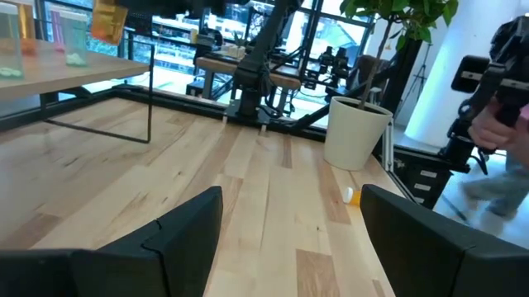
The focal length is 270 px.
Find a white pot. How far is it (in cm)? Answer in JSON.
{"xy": [357, 126], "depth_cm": 54.8}
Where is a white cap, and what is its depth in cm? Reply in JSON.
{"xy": [67, 15], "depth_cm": 31.4}
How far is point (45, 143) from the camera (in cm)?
43.4
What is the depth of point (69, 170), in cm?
38.0
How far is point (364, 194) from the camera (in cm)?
10.4
